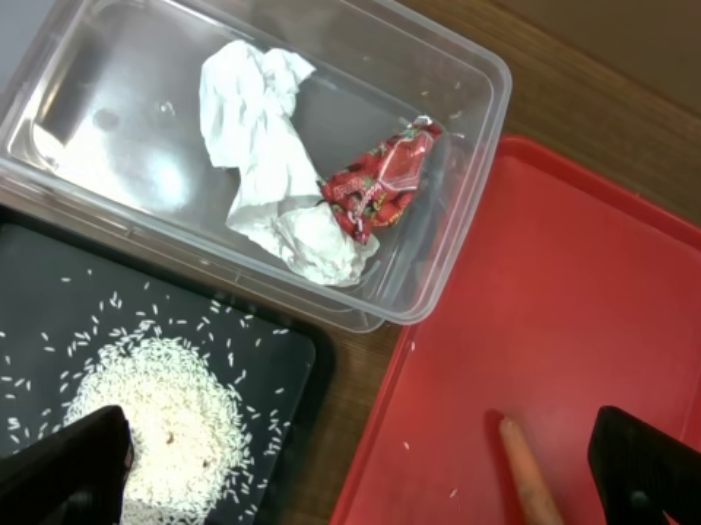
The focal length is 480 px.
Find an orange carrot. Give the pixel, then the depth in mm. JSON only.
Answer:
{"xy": [527, 474], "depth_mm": 362}

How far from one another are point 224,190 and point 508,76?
0.708 ft

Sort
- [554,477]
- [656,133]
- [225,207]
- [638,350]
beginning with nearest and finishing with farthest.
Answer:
[225,207] < [554,477] < [638,350] < [656,133]

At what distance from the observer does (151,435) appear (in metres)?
0.334

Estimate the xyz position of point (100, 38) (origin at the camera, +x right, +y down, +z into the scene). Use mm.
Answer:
(-187, -168, 357)

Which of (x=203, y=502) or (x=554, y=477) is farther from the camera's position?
(x=554, y=477)

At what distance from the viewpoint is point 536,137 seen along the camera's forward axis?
420mm

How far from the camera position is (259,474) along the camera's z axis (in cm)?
34.7

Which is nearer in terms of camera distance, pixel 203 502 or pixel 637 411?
pixel 203 502

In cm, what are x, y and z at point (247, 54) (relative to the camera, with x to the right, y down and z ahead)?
(-7.3, -14.9, 34.0)

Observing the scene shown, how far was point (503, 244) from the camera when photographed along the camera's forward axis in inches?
15.80

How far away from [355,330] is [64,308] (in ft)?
0.682

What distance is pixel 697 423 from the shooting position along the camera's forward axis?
413 millimetres

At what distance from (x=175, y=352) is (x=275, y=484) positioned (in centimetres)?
12.2

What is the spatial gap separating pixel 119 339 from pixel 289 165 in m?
0.172

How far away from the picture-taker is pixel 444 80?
34.3cm

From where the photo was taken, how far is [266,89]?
1.114 ft

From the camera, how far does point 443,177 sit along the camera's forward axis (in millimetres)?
378
